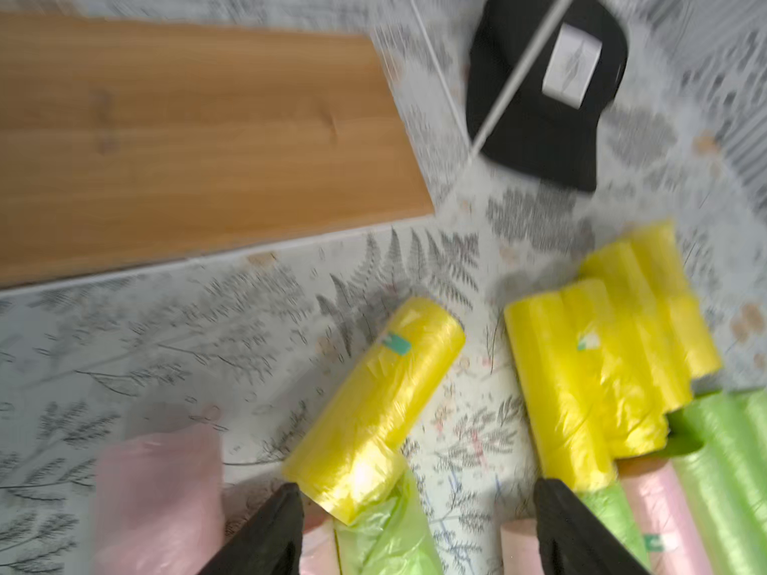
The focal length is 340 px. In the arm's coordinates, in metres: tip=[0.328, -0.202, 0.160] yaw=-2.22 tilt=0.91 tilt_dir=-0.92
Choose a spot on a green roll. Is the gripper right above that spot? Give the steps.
Green roll: pixel (386, 547)
Spot straight below the gripper: (358, 476)
Gap right in the picture ≈ 0.016 m
Gap up in the picture ≈ -0.031 m
Picture right, in the arm's axes = (cos(yaw), sin(yaw)) = (cos(-2.22), sin(-2.22)) = (-0.605, -0.797)
Picture up, in the arm's axes = (-sin(yaw), cos(yaw)) = (0.797, -0.605)
Move = gap right · picture right + gap up · picture up = 0.016 · (-0.605, -0.797) + (-0.031) · (0.797, -0.605) = (-0.034, 0.006) m
Goal = tip + move = (0.328, -0.202) + (-0.034, 0.006) = (0.294, -0.196) m
Distance to move = √((-0.034)² + 0.006²) = 0.035 m
Lined up (within 0.02 m)? 0.035 ≥ 0.02, so no
